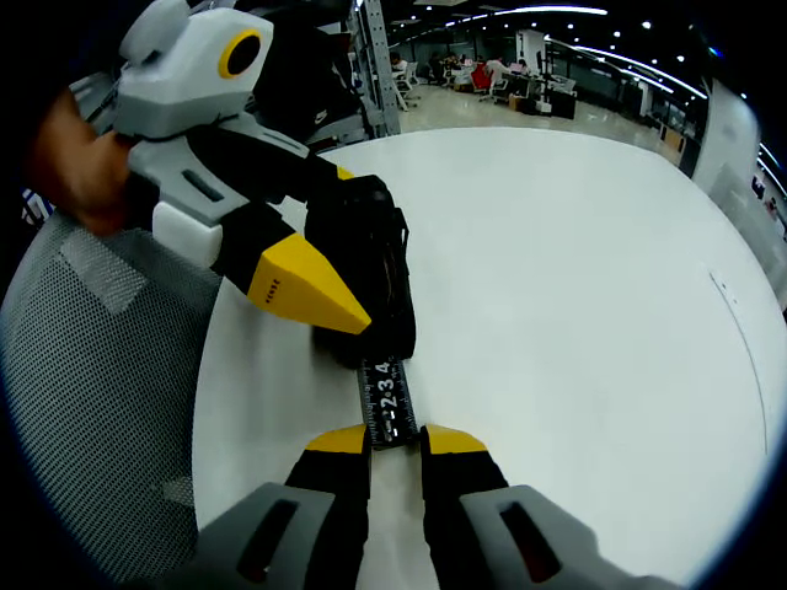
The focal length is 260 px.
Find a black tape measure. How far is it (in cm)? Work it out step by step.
Position in the image: (386, 405)
Edges: (361, 407), (408, 396)
Span in the image = sqrt((408 - 361)^2 + (407 - 396)^2) = 48 px
Real span ≈ 2.4 cm
Depth = focal length * real span / span in the image = 260 * 2.4 / 48 = 13.0 cm
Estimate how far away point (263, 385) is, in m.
0.150
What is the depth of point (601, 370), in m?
0.124
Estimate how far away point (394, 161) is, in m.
0.324
